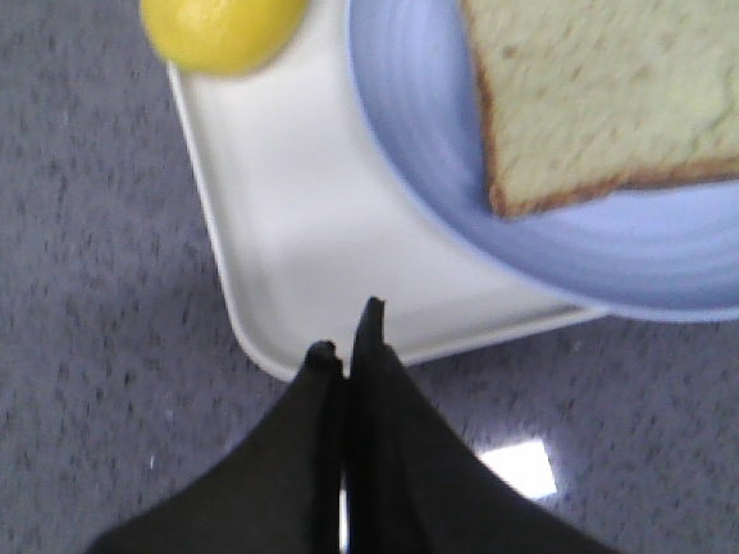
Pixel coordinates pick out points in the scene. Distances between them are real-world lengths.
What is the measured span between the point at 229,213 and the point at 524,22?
13.3cm

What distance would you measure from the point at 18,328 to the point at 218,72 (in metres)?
0.132

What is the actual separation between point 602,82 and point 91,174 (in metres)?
0.203

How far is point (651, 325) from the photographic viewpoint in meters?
0.250

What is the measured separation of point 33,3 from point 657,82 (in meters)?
0.260

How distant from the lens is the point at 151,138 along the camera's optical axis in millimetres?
265

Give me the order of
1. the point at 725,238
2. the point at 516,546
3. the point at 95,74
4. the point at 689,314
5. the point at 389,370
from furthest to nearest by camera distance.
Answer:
the point at 95,74, the point at 725,238, the point at 689,314, the point at 389,370, the point at 516,546

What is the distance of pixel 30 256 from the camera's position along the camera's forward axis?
0.852ft

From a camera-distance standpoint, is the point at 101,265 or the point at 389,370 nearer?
the point at 389,370

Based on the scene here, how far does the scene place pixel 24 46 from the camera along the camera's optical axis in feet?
0.892

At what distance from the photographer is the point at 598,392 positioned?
0.247 m

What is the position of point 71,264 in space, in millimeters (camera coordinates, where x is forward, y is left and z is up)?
(259, 123, 5)

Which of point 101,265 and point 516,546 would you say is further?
point 101,265

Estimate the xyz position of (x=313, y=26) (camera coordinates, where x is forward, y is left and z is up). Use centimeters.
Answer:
(26.8, 2.4, 10.9)

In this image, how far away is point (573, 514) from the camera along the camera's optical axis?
24.2 centimetres

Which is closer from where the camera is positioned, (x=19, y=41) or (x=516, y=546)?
(x=516, y=546)

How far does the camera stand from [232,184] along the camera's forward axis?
259 millimetres

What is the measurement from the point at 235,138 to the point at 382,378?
18.4 cm

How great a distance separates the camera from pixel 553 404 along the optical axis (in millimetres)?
247

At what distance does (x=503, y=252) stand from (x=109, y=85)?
183mm

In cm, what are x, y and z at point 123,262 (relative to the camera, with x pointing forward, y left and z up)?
(25.8, 10.1, 0.6)

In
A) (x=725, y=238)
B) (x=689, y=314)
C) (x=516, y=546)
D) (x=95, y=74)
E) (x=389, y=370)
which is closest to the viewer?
(x=516, y=546)

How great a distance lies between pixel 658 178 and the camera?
0.200 metres
